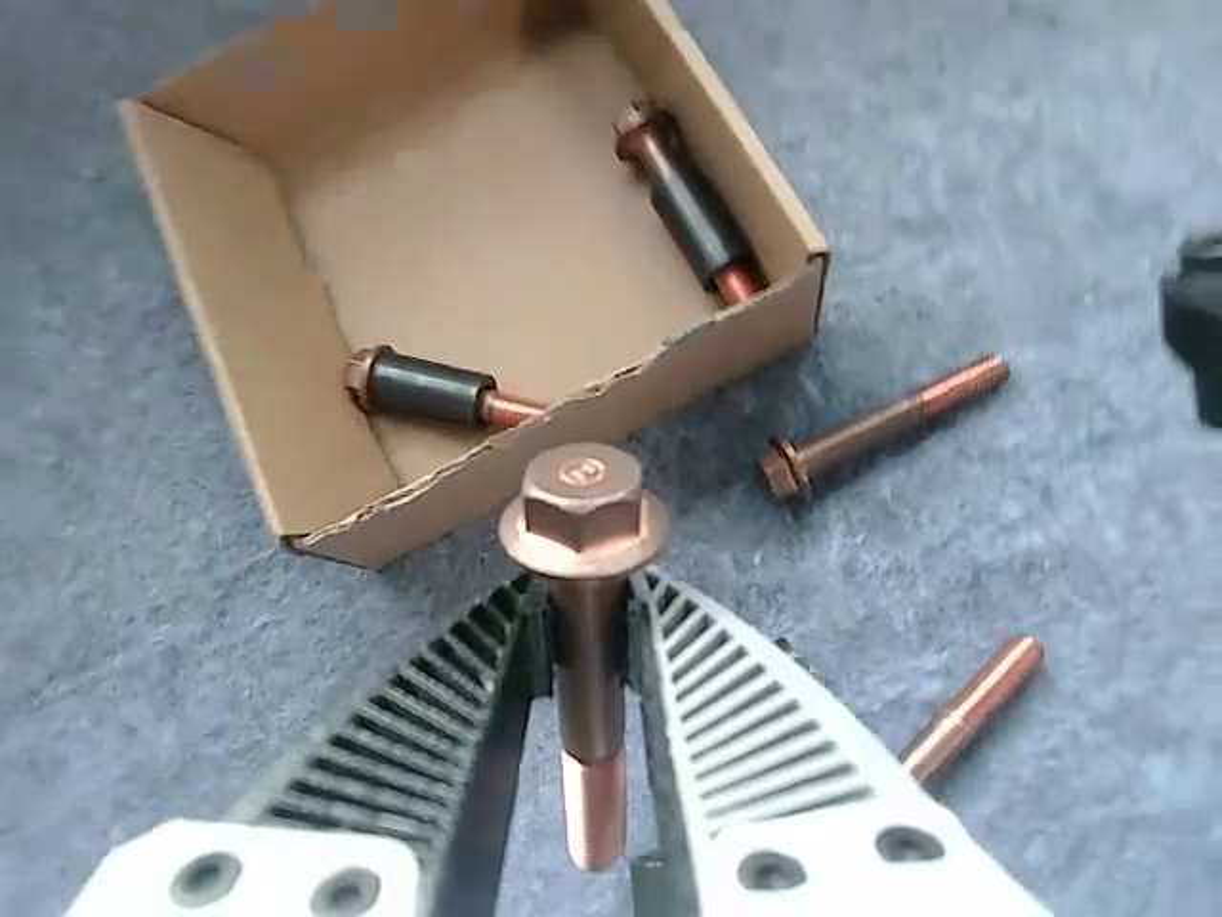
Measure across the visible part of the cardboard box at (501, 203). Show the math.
Actual span ~ 15.2 cm
Endpoints: (206, 357), (724, 88)
Span in pixels = sqrt((724 - 206)**2 + (357 - 88)**2) = 584 px
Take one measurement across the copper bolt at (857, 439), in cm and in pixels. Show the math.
Actual span ~ 7.0 cm
Endpoints: (767, 475), (998, 385)
Span in pixels = sqrt((998 - 767)**2 + (475 - 385)**2) = 248 px
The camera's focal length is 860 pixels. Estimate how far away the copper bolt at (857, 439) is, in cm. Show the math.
Distance = focal length * actual span / span in pixels = 860 * 7.0 / 248 = 24.3 cm
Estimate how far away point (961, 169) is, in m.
0.260
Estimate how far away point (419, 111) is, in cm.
29.8
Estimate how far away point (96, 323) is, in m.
0.303
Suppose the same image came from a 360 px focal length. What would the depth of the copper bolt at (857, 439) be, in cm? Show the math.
Distance = focal length * actual span / span in pixels = 360 * 7.0 / 248 = 10.2 cm
